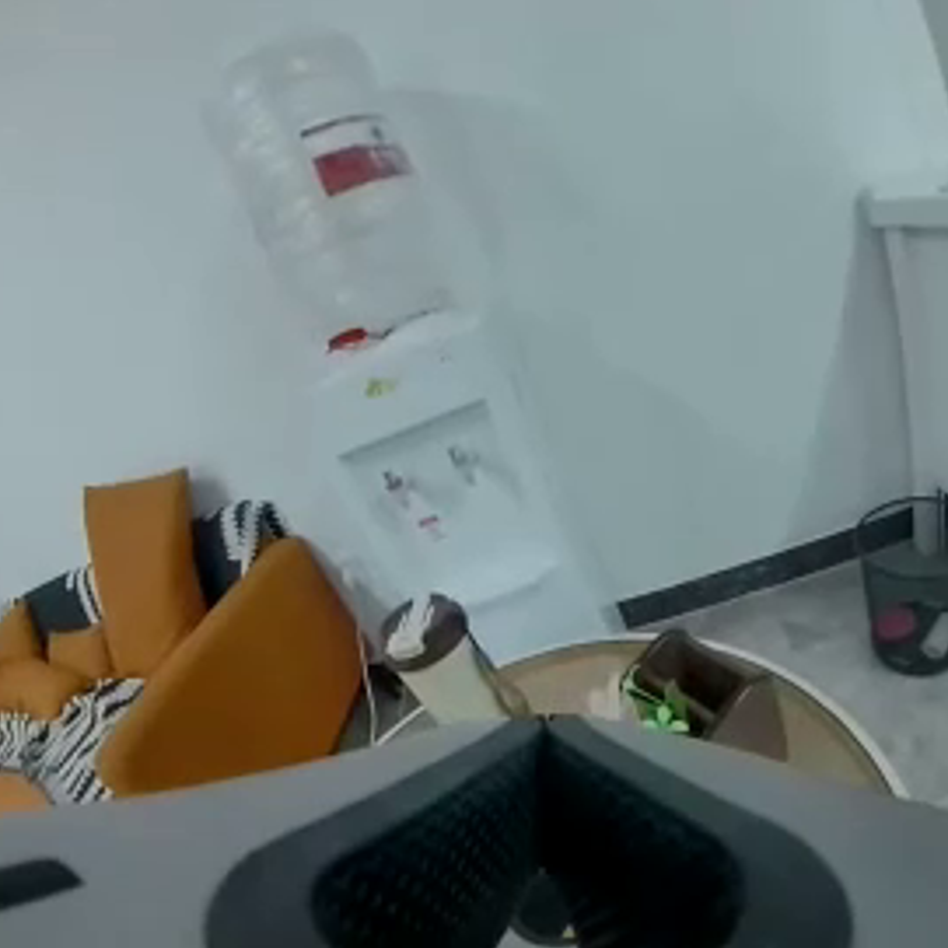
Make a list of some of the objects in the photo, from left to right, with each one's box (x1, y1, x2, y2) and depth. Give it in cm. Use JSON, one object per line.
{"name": "clear plastic water bottle", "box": [206, 31, 451, 346], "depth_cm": 64.2}
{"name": "white water dispenser", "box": [315, 311, 619, 661], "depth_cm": 75.3}
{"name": "white cylindrical container", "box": [381, 595, 528, 724], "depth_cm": 45.5}
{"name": "brown box", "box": [626, 630, 787, 763], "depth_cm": 35.0}

